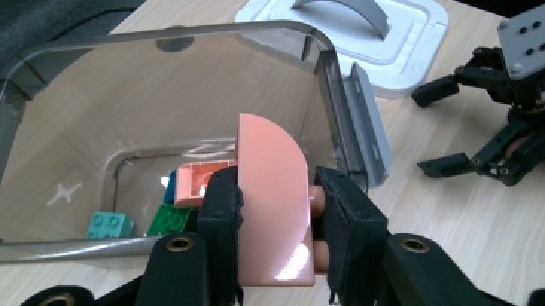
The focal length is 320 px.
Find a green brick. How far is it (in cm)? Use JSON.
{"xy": [110, 225], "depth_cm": 28.1}
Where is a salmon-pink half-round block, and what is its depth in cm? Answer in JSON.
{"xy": [274, 230], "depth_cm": 9.2}
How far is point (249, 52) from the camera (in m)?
0.25
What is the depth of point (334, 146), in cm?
20.6
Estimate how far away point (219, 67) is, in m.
0.27
